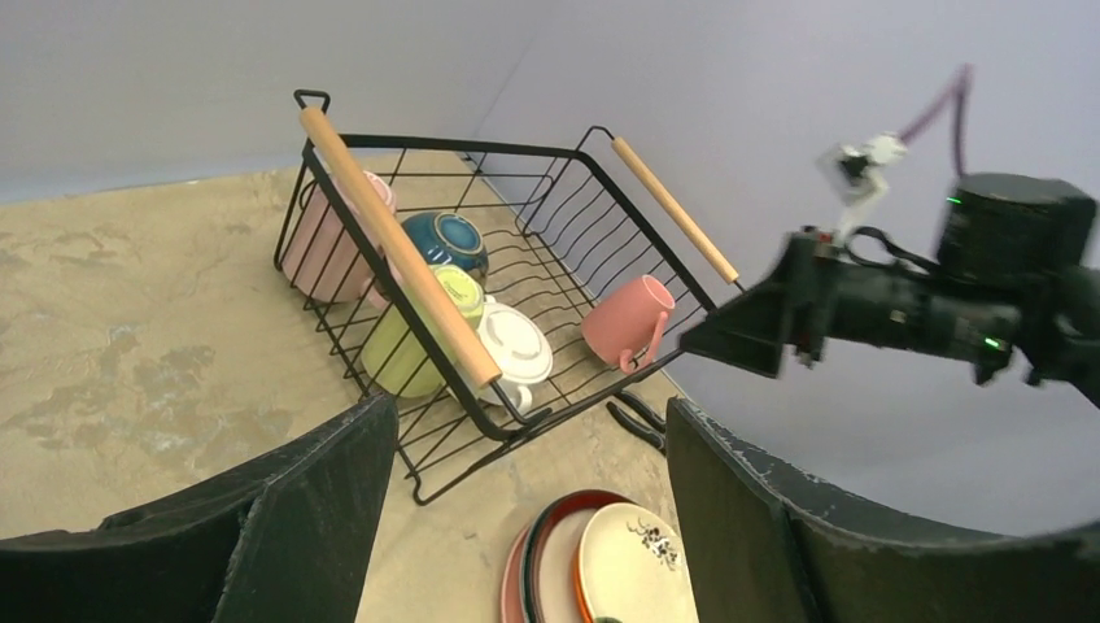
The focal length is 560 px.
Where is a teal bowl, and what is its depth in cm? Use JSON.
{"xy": [445, 236], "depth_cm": 58.6}
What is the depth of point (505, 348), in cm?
55.5
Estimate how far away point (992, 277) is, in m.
0.336
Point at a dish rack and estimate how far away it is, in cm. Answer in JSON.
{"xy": [571, 239], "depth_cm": 86.0}
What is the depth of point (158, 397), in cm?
41.7
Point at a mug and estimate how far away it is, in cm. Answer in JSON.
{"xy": [624, 323], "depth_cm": 68.5}
